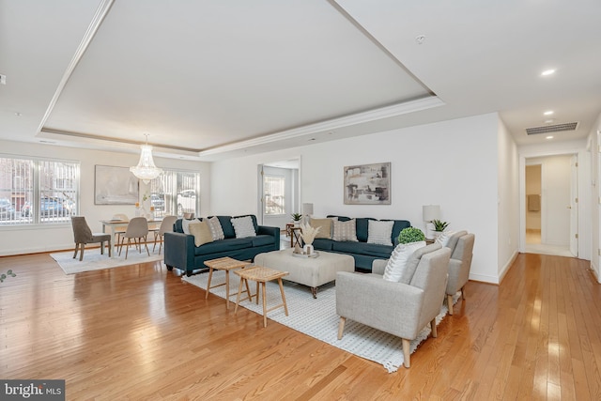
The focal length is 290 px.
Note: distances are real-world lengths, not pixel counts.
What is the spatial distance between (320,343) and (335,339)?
0.14 meters

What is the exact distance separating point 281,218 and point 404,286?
28.0 feet

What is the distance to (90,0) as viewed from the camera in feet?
6.09

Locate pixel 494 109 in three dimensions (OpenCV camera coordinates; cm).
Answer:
(270, -127, 400)

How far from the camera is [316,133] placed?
5.60 meters

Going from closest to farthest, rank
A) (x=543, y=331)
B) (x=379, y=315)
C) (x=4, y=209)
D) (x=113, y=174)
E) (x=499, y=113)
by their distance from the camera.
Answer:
1. (x=379, y=315)
2. (x=543, y=331)
3. (x=499, y=113)
4. (x=4, y=209)
5. (x=113, y=174)

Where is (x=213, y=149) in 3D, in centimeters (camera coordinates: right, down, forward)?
(-236, -138, 782)

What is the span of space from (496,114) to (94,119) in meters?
6.57

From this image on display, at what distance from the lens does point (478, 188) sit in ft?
14.2

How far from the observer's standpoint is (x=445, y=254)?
236 cm

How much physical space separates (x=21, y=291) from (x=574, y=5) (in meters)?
6.26

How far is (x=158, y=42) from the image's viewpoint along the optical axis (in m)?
2.60

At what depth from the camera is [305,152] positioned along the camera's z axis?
22.0 feet

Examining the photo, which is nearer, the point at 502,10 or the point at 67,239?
the point at 502,10

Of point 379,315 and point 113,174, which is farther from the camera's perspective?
point 113,174

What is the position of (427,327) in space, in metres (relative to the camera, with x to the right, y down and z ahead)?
(1.22, 1.22, 2.76)

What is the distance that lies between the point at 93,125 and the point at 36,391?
5.04 metres

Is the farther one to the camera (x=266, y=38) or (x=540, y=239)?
(x=540, y=239)

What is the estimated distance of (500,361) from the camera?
219cm

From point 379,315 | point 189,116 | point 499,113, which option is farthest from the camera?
point 189,116

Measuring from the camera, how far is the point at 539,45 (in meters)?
2.36

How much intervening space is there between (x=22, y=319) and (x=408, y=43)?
4469 millimetres

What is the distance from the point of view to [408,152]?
5.07 m
